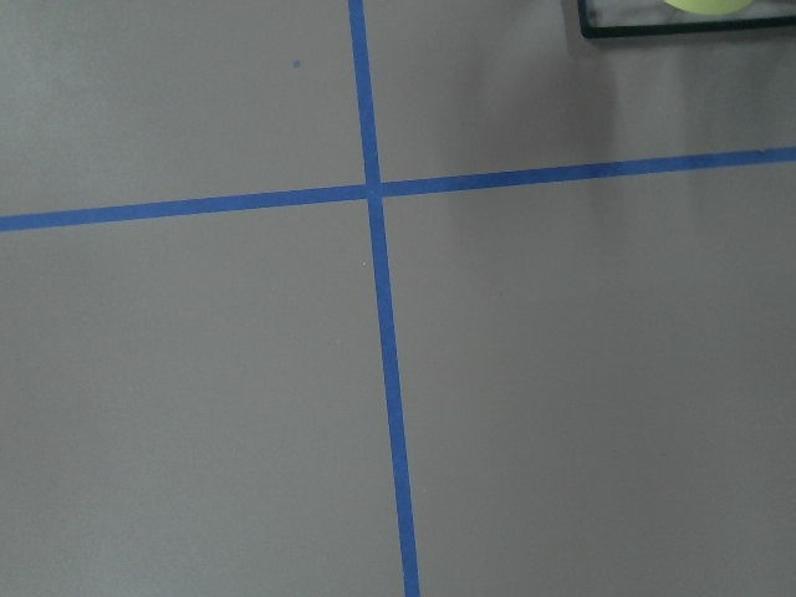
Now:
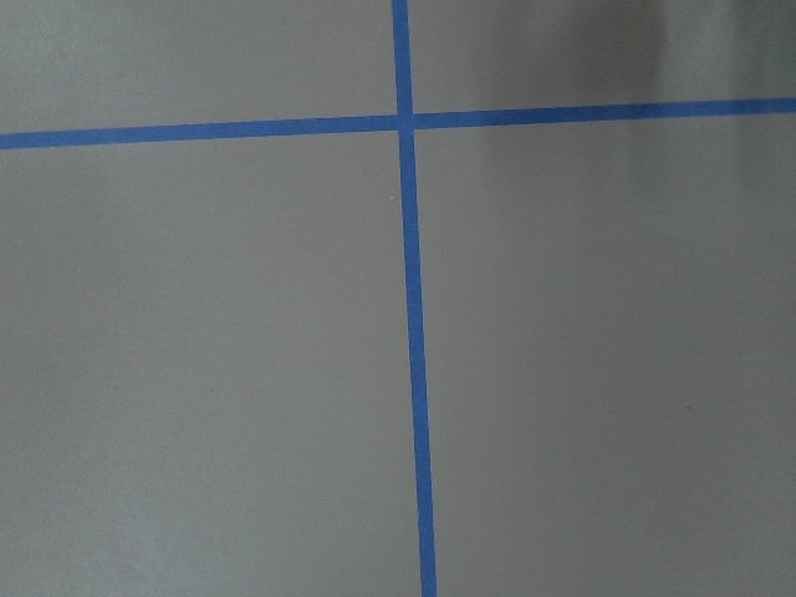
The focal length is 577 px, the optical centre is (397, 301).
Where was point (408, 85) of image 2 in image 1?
[375, 155]
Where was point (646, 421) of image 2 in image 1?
[622, 469]
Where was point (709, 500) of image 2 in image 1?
[689, 545]
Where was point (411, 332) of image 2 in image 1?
[388, 393]
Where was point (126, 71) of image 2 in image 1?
[103, 154]
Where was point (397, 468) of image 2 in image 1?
[380, 528]
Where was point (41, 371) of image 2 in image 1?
[26, 448]
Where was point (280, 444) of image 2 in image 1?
[264, 510]
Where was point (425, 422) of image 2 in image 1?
[407, 481]
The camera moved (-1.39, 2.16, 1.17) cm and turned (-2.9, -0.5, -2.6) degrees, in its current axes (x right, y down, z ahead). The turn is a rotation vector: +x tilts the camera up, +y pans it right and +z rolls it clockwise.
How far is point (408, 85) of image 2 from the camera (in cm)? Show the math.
Match in image 1: (375, 155)
Lens distortion: small
With the camera's turn undone = (375, 155) rotated by (2.9, 0.5, 2.6) degrees = (387, 123)
Parallax in y = 123 − 85 = 38 px
Pixels from centre = 123 − 301 = -178 px
Depth = (focal length × move down − pixels from centre × move ahead) / parallax = (577 × 2.16 − (-178) × 1.17) / 38 = (1246.32 − (-208.26)) / 38 = 1454.58 / 38 = 38.3 cm
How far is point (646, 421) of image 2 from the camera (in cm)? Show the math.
Match in image 1: (622, 469)
Lens distortion: small
With the camera's turn undone = (622, 469) rotated by (2.9, 0.5, 2.6) degrees = (618, 448)
Parallax in x = 618 − 646 = -28 px
Pixels from centre = 618 − 397 = 221 px
Depth = (focal length × move right − pixels from centre × move ahead) / parallax = (577 × (-1.39) − 221 × 1.17) / (-28) = (-802.03 − 258.57) / (-28) = -1060.6 / (-28) = 37.9 cm
